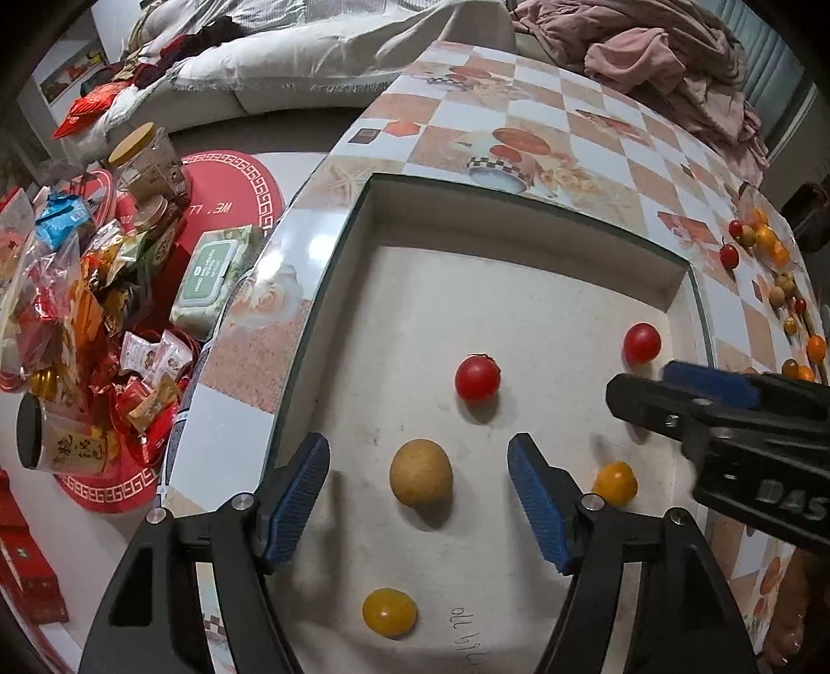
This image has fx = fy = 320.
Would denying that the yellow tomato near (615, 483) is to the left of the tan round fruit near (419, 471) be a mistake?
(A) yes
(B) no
B
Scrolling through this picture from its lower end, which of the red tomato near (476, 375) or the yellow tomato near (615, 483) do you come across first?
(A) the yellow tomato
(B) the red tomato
A
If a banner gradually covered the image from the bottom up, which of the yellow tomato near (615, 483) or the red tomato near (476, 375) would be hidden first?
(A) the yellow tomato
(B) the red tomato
A
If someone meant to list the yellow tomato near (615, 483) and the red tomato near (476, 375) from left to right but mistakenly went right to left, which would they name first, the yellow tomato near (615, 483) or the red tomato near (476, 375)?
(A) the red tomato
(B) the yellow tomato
B
